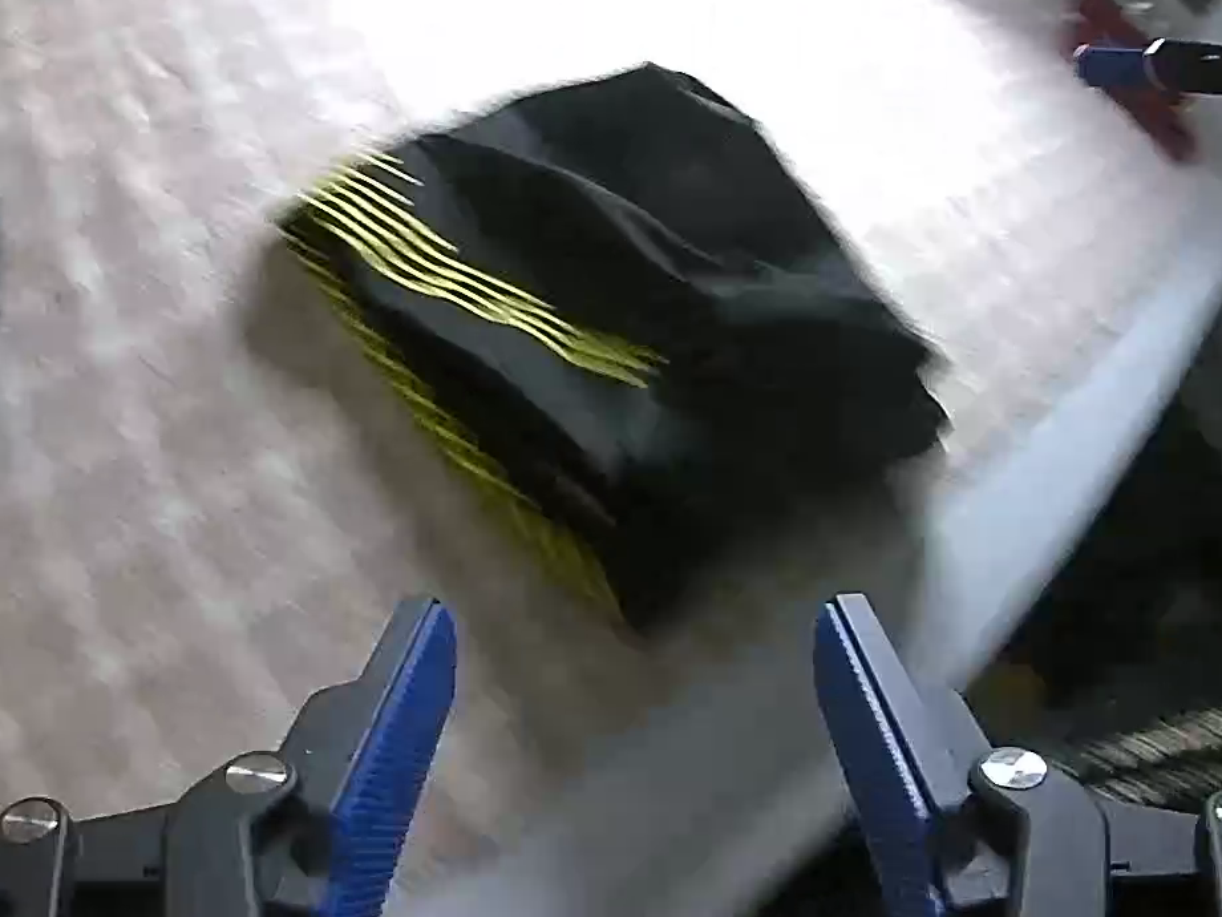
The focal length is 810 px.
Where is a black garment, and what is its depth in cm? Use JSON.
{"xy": [650, 294], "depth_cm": 33.2}
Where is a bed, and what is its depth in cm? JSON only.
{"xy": [156, 427], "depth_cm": 27.0}
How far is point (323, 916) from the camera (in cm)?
6.6
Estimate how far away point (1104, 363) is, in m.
0.55
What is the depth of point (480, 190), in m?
0.35
